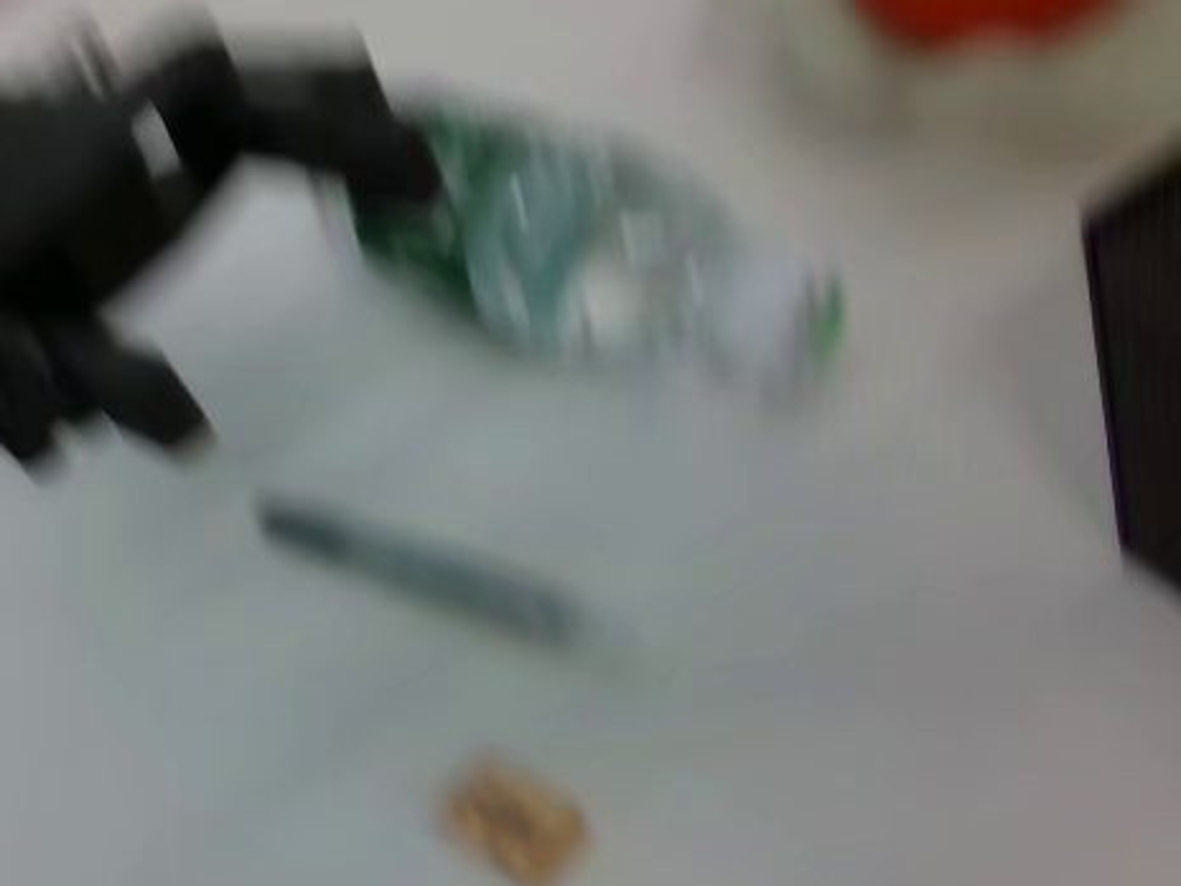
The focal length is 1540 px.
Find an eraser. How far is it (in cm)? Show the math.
Position in the image: (515, 828)
Edge pixels: (487, 862), (544, 780)
Size in the image = √((544 − 487)² + (862 − 780)²) = 100 px
Real size ≈ 2.3 cm
Depth = focal length × real size / size in the image = 1540 × 2.3 / 100 = 35.4 cm
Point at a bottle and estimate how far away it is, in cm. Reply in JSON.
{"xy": [596, 253], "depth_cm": 38.9}
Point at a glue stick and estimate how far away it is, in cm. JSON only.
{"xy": [418, 579], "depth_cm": 41.5}
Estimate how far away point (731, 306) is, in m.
0.365
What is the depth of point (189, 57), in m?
0.329
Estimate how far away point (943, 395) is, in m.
0.384
